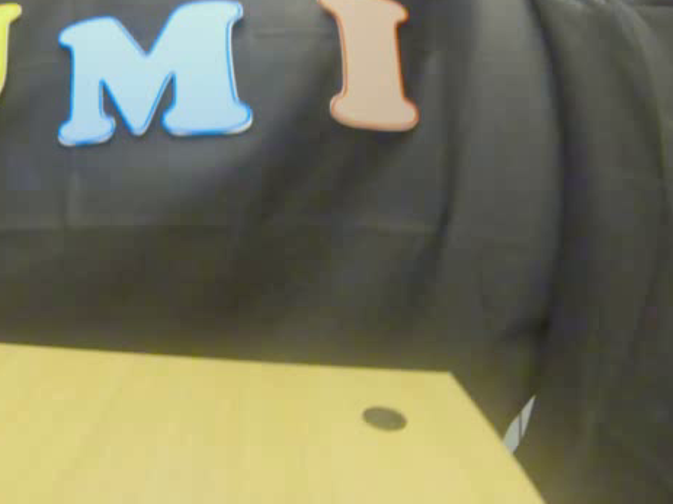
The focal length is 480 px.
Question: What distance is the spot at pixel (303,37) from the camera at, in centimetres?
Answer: around 68.8 cm

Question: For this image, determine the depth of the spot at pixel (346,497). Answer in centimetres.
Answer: around 35.3 cm

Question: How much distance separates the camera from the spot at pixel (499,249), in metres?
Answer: around 0.743 m

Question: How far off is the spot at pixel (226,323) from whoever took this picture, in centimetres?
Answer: around 70.4 cm

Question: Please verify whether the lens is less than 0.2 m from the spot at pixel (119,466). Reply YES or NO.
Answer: NO

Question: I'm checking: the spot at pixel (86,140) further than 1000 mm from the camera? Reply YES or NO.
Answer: NO

